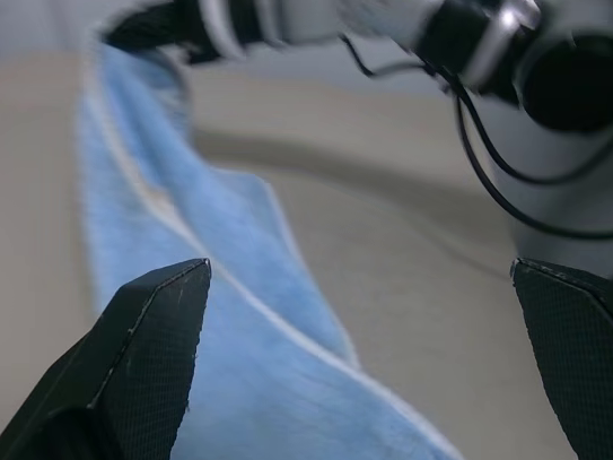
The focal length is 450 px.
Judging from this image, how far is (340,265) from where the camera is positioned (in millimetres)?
337

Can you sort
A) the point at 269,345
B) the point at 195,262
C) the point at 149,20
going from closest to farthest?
the point at 195,262 < the point at 269,345 < the point at 149,20

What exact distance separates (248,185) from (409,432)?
26.2 cm

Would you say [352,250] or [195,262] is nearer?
[195,262]

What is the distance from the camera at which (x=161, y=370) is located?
0.075 m

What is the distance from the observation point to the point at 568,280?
0.081m

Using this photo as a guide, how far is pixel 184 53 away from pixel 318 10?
0.391 ft

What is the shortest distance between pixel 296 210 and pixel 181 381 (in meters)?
0.315

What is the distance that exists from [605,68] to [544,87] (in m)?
0.033

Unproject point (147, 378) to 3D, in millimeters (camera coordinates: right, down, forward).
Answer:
(-25, 23, 70)

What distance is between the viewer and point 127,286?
0.079m

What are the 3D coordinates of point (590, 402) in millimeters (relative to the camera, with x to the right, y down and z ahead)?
(48, 29, 72)

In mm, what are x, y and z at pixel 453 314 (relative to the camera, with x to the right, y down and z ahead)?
(100, 58, 299)

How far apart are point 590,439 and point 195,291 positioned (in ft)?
0.259

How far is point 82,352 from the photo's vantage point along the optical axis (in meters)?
0.064

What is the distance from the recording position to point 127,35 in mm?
356

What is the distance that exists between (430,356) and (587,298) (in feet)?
0.675

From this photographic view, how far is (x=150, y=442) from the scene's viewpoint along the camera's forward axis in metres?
0.070

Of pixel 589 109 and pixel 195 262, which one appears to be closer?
pixel 195 262

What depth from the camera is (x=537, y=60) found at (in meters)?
0.267

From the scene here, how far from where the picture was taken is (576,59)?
0.259 meters

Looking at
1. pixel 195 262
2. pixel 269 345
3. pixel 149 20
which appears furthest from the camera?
pixel 149 20

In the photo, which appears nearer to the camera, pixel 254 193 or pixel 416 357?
pixel 416 357
